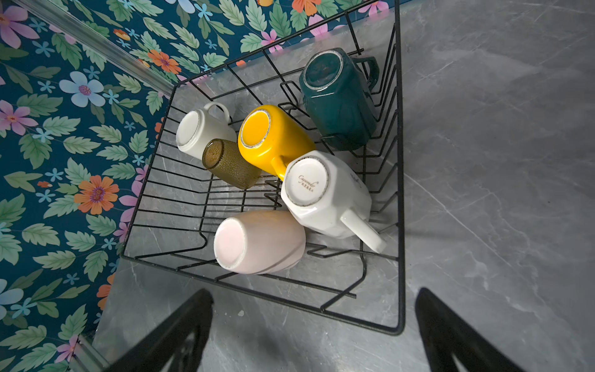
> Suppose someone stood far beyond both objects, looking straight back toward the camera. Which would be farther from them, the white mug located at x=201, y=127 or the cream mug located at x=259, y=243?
the cream mug
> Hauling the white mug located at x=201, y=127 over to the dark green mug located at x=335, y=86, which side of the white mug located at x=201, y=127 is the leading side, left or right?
right
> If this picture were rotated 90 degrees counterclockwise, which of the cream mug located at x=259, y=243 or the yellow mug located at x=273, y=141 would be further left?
the yellow mug
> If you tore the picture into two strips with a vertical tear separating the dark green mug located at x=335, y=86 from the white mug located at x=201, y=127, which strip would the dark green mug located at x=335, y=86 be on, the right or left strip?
right
